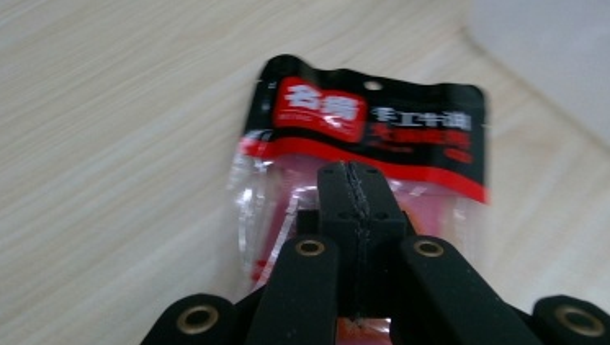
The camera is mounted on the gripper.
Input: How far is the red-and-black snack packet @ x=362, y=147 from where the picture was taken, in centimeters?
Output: 16.5 cm.
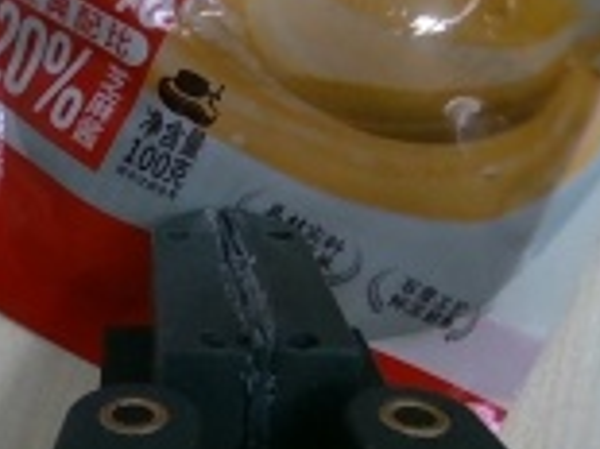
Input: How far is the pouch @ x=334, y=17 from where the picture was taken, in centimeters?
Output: 11.5 cm.
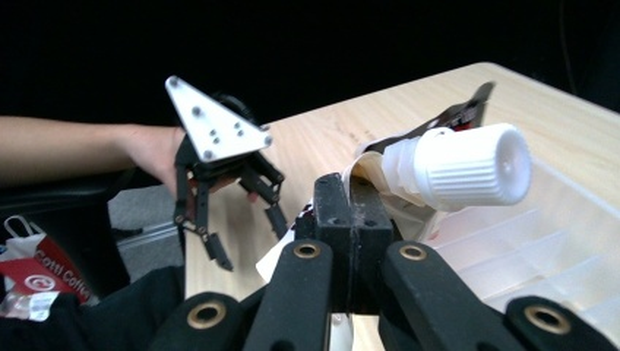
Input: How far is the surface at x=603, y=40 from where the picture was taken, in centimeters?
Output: 117.2 cm.
